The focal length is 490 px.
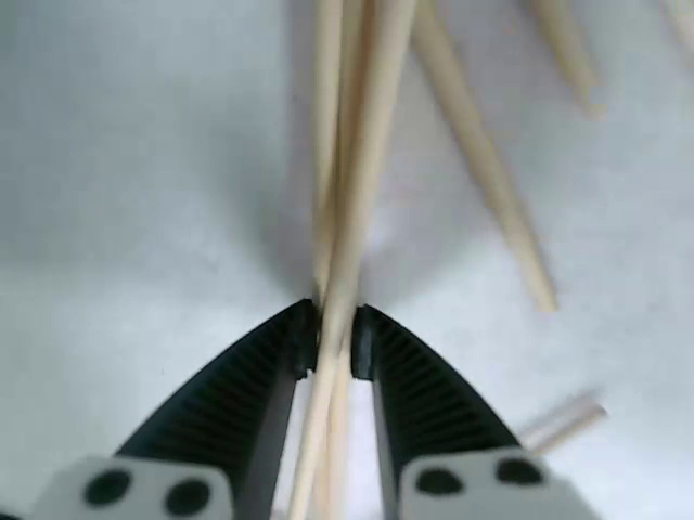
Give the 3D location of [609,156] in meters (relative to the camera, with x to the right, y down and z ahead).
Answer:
(0.054, -0.022, 0.105)

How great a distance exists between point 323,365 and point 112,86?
8.1cm

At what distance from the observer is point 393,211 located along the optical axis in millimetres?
113

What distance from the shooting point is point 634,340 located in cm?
12.7

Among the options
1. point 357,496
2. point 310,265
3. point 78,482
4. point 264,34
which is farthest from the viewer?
point 357,496

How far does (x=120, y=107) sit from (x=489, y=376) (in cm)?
11.2

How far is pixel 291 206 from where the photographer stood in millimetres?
113

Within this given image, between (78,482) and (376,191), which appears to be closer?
(78,482)

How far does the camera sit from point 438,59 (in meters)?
0.096

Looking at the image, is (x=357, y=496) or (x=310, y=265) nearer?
(x=310, y=265)

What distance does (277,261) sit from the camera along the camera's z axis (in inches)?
4.73

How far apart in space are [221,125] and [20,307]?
77 millimetres

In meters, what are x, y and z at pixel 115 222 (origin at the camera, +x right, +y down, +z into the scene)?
(-0.057, -0.009, 0.117)

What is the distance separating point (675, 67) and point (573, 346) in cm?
6.9

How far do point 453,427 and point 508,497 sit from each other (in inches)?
0.71

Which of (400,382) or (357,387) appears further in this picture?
(357,387)

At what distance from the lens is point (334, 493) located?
156 millimetres

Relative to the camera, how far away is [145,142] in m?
0.108

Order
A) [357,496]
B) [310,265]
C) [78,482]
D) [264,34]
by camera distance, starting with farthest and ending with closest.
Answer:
1. [357,496]
2. [310,265]
3. [264,34]
4. [78,482]

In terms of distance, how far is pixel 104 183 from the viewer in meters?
0.112

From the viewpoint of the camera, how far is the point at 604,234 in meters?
0.113

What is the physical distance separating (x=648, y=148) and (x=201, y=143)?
9.6 centimetres

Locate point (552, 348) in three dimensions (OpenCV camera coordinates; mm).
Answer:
(52, 23, 129)
